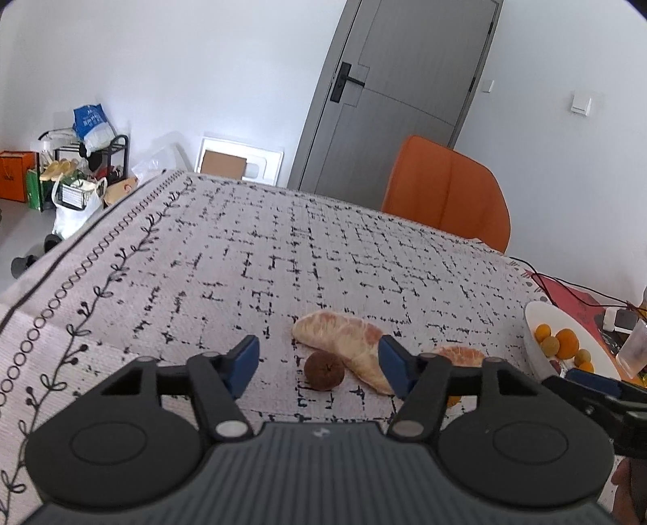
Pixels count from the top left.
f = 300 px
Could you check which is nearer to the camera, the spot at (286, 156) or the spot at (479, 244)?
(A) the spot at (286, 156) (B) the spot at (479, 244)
(B) the spot at (479, 244)
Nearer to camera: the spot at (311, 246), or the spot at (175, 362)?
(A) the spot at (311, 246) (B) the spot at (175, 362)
(B) the spot at (175, 362)
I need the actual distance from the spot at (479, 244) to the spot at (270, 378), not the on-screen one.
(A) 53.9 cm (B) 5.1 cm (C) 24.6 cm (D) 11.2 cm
(A) 53.9 cm
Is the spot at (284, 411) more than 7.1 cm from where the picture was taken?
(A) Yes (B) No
(A) Yes
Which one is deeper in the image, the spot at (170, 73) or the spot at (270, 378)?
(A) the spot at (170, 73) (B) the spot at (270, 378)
(A) the spot at (170, 73)
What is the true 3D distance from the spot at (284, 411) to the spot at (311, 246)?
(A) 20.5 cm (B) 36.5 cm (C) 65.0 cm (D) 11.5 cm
(A) 20.5 cm
